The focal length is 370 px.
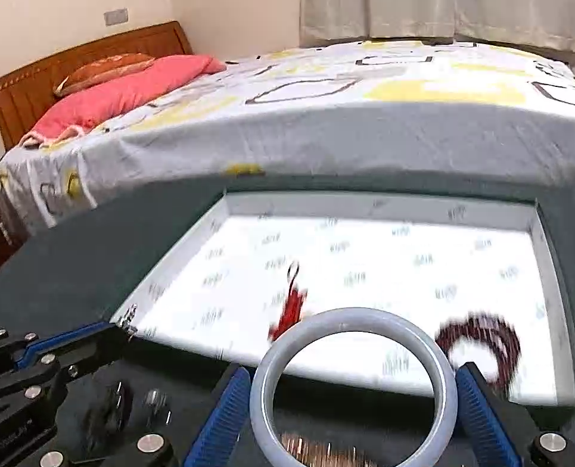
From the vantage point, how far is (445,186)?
1.406 feet

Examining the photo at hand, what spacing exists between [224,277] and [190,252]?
59mm

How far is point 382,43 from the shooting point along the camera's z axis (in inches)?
58.70

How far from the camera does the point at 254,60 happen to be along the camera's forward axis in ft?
5.73

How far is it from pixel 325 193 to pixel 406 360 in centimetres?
19.6

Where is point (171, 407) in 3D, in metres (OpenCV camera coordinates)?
(-0.082, 0.112, 0.218)

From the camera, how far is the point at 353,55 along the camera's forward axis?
121.4cm

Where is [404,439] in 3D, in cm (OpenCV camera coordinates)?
(5.9, 11.0, 16.6)

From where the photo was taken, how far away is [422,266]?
28.0cm

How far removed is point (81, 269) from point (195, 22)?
6.978 feet

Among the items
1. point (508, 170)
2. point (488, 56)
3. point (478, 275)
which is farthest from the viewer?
point (488, 56)

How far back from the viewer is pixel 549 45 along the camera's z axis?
121.5 centimetres

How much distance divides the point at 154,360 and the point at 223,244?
0.490 feet

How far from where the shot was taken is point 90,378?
0.26 m

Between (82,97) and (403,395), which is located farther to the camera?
(82,97)

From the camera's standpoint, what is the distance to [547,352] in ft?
0.59

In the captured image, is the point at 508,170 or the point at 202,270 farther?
the point at 508,170

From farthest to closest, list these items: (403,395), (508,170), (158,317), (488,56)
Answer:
(488,56)
(508,170)
(158,317)
(403,395)

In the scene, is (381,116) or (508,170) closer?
(508,170)

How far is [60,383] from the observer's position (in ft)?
0.39

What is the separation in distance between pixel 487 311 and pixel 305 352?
0.13 metres

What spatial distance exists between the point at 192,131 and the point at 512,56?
1199mm

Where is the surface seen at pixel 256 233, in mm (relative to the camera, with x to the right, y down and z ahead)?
(-32, 0, 378)
